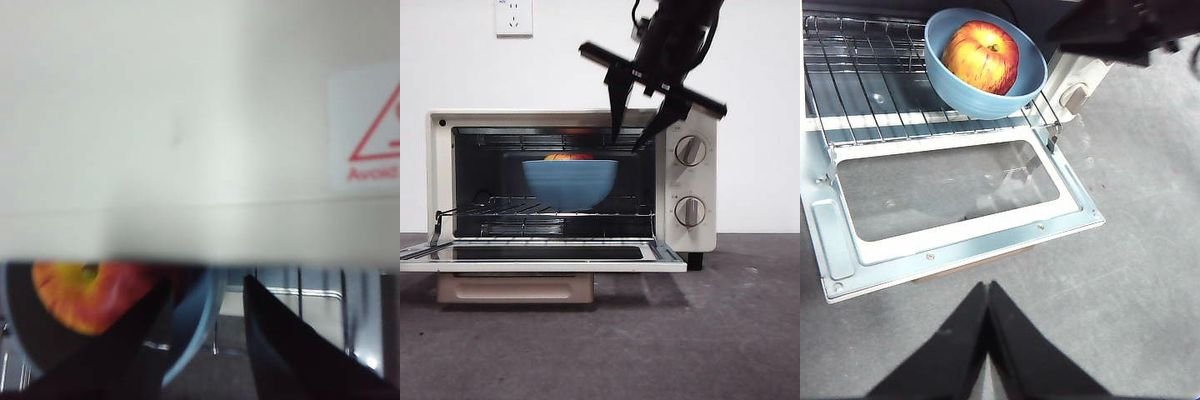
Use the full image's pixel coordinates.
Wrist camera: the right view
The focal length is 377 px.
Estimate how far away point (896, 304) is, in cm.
33.4
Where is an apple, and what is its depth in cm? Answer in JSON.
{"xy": [981, 56], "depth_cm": 33.2}
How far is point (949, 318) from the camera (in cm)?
9.6
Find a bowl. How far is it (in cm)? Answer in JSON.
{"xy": [986, 102], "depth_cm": 32.6}
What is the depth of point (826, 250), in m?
0.297
